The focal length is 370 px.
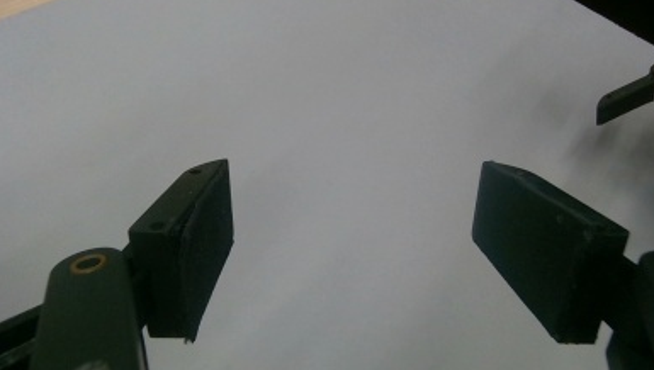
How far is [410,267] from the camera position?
226 mm

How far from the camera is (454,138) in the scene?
288 millimetres

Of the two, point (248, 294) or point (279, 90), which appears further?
point (279, 90)

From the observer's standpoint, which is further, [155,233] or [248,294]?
[248,294]

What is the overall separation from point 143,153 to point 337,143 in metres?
0.13

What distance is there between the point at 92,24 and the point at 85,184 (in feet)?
0.46

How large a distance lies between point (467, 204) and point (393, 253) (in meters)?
0.07

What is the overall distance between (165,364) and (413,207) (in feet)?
0.55

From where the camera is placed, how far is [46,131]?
222mm

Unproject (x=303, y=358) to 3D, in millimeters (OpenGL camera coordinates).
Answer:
(-12, -89, -189)

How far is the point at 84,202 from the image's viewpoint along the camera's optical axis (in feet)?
0.67

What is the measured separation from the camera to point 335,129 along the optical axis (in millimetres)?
266

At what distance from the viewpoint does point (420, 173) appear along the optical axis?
263mm

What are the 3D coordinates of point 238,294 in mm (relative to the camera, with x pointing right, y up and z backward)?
(-48, -59, -198)

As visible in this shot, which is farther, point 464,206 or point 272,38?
point 272,38

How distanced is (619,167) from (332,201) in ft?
0.82

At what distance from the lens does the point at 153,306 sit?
70 millimetres

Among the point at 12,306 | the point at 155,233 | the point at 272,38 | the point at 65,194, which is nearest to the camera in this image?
the point at 155,233

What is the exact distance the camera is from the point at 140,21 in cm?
28.1

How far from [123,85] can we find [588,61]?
1.402 feet

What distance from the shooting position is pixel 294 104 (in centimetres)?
27.0

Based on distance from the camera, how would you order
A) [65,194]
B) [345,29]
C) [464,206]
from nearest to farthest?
[65,194], [464,206], [345,29]

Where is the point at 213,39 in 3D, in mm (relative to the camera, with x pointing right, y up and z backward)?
(-90, 115, -286)
